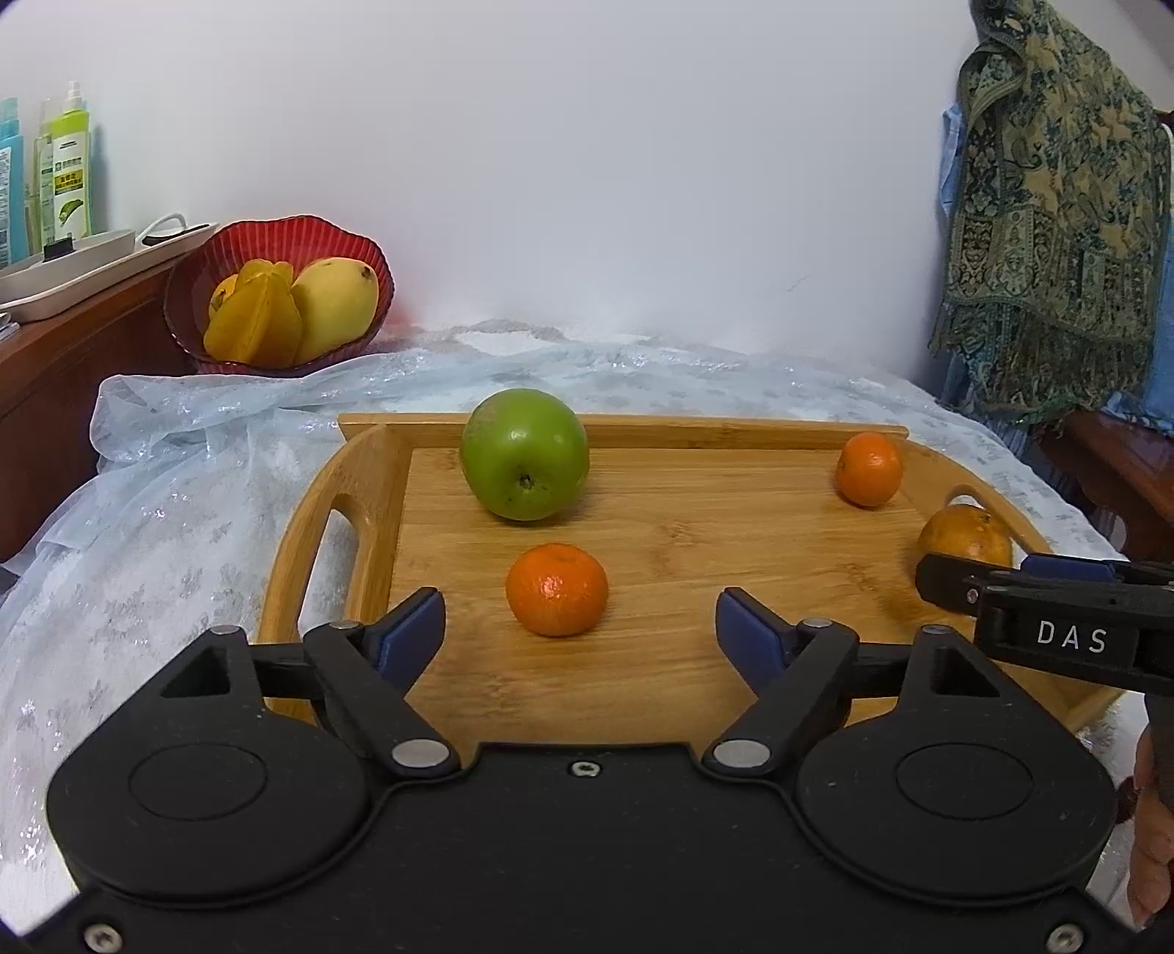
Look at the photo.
If a crop box centered on the large dull orange @ (965,535) were slid until it was centered on the green apple, would it slide right or left?
[a] right [b] left
b
If the large dull orange @ (965,535) and the small mandarin @ (556,588) were packed into a tray keeping their left-to-right order from the photo, which end would the large dull orange @ (965,535) go in, left or right?
[a] left [b] right
b
